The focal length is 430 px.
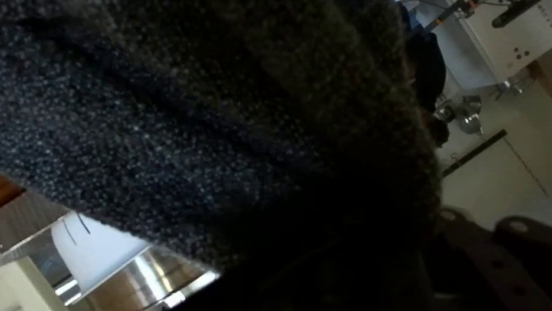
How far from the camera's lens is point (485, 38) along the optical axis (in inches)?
111.72

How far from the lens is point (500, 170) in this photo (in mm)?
3620

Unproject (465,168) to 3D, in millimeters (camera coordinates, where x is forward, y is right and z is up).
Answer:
(3676, 1669, -115)

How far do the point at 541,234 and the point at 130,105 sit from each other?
11.5 cm

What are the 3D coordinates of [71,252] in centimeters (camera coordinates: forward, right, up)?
(86.4, -38.3, -18.3)

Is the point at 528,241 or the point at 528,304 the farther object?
the point at 528,241

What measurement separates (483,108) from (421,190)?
12.594 feet

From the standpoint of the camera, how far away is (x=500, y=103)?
136.94 inches

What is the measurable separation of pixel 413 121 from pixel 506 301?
0.151 feet

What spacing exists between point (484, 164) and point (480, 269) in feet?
13.02

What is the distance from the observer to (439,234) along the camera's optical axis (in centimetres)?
11.5

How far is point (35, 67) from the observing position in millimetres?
117

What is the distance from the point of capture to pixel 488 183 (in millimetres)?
3672

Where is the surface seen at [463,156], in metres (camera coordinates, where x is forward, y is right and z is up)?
(3.655, 1.639, -0.011)

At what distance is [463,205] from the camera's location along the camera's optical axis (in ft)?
12.36

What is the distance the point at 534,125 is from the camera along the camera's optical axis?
3470 mm

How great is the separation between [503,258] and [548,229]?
2.9 centimetres

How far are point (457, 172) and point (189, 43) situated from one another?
155.42 inches

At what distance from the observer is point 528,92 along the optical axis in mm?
3402
